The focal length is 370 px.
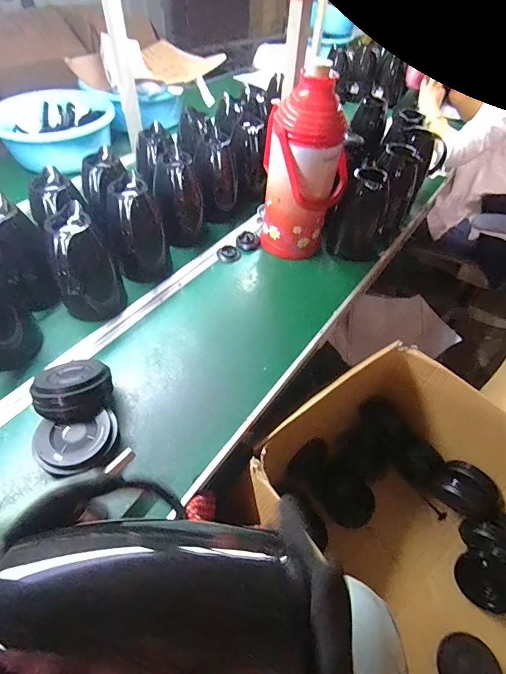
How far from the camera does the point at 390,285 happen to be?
1.516 meters

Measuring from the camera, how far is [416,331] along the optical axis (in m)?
1.240

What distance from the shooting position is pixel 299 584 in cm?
24.0

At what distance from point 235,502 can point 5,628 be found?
1.307ft

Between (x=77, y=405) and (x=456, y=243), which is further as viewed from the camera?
(x=456, y=243)

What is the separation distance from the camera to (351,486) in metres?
0.864

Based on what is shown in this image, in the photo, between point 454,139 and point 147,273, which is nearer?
point 147,273

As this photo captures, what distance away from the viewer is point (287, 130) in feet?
2.387

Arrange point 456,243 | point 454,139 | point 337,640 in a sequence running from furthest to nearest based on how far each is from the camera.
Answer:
point 456,243
point 454,139
point 337,640

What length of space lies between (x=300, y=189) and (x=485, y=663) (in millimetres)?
1027

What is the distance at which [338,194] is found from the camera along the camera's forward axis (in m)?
0.838

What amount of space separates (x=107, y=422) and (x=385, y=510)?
67.0cm

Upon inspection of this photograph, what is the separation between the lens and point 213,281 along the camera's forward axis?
0.868 meters

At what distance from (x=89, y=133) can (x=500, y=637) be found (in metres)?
1.550

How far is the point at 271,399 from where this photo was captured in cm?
66.7

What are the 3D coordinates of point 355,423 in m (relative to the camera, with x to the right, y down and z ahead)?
(0.250, 0.213, 0.890)

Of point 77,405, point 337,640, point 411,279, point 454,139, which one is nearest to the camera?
point 337,640

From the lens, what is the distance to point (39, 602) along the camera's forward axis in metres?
0.242

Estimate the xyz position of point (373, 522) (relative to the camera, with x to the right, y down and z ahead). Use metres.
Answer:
(0.285, 0.437, 0.848)

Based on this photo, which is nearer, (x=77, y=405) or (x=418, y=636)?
(x=77, y=405)

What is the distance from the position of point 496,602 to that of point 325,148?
3.262 feet

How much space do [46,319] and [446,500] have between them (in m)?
0.959

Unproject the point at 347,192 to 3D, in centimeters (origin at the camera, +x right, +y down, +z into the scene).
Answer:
(22.0, -33.7, 86.8)
